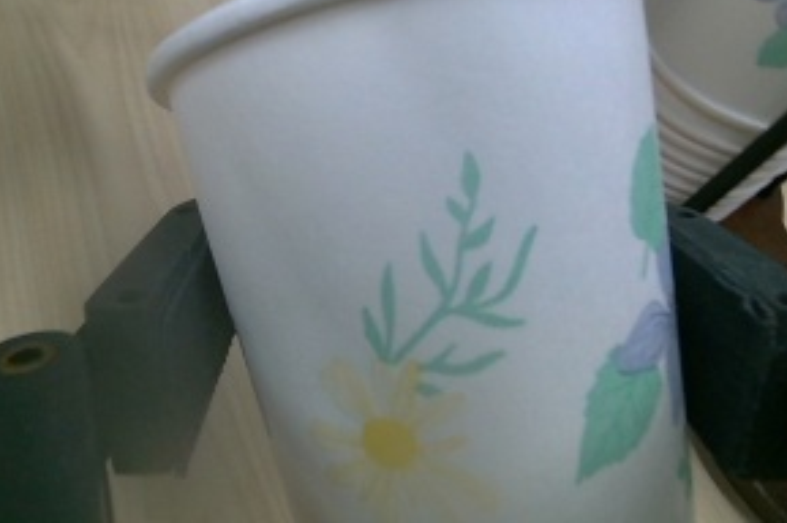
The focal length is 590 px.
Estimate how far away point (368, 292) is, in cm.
6.1
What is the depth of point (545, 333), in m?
0.061
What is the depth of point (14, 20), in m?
0.245
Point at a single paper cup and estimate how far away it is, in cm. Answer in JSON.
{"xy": [439, 238], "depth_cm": 5.9}
